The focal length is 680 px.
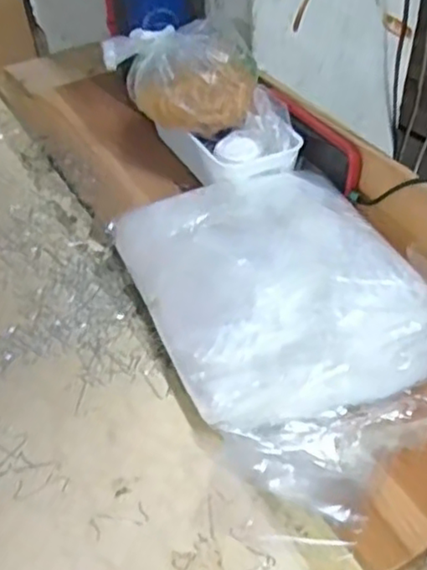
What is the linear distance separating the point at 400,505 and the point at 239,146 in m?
0.348

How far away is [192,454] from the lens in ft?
1.476

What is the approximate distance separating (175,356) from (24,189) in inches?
12.00

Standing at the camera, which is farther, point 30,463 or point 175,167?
point 175,167

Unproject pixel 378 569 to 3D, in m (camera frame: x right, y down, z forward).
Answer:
(0.097, 0.167, 0.384)

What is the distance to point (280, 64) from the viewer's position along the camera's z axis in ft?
2.359

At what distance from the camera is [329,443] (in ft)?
1.447

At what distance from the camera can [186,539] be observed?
406 mm

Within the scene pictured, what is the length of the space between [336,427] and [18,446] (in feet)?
0.723

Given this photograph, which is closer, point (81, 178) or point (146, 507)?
point (146, 507)

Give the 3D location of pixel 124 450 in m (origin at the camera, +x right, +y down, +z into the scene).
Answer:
(-0.061, 0.113, 0.456)

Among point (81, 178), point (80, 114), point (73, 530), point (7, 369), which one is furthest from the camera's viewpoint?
point (80, 114)

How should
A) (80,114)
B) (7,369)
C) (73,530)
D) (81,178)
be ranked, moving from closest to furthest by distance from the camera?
(73,530) → (7,369) → (81,178) → (80,114)

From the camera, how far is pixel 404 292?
0.486 m

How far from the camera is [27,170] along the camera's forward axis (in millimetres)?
721

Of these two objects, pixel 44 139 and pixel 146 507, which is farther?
pixel 44 139

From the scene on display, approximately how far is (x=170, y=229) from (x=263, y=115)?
152mm

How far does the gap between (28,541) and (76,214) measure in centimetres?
33.7

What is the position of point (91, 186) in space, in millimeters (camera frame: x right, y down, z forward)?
(-122, -98, 692)

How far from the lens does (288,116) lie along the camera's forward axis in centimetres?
62.5

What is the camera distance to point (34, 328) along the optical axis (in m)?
0.550

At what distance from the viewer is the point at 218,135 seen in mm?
642

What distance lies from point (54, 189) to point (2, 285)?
0.146m
